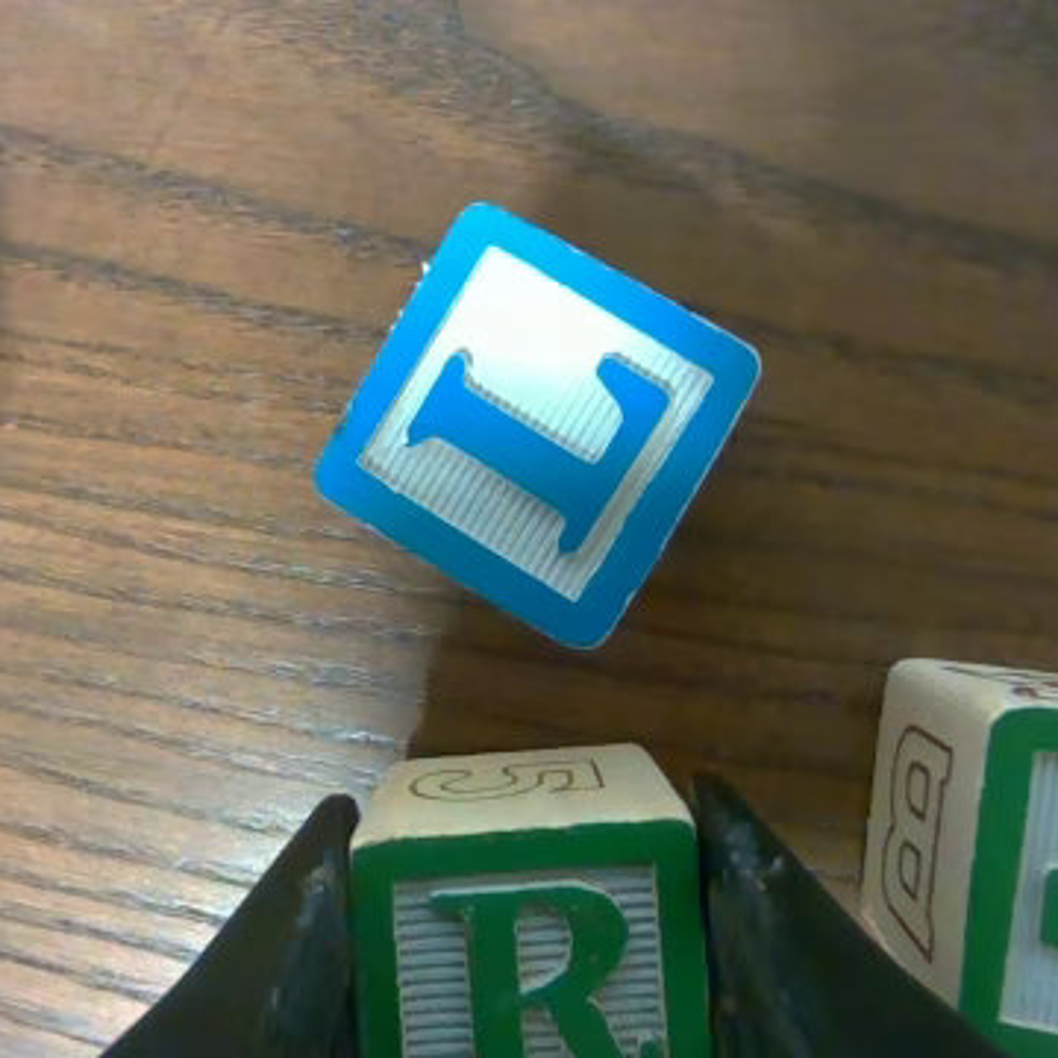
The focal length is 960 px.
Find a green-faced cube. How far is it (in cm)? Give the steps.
Position in the image: (527, 871)
Opposite edges: (353, 914), (697, 900)
Size in the image = sqrt((697 - 353)**2 + (914 - 900)**2) = 344 px
Actual size ~ 2.9 cm
Depth = focal length * actual size / size in the image = 960 * 2.9 / 344 = 8.1 cm
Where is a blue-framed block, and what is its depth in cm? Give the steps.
Position in the image: (462, 415)
Opposite edges: (450, 575), (622, 274)
Size in the image = sqrt((622 - 450)**2 + (575 - 274)**2) = 347 px
Actual size ~ 3.1 cm
Depth = focal length * actual size / size in the image = 960 * 3.1 / 347 = 8.6 cm
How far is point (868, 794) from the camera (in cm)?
10.9
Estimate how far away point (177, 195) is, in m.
0.120
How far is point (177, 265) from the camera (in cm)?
12.0
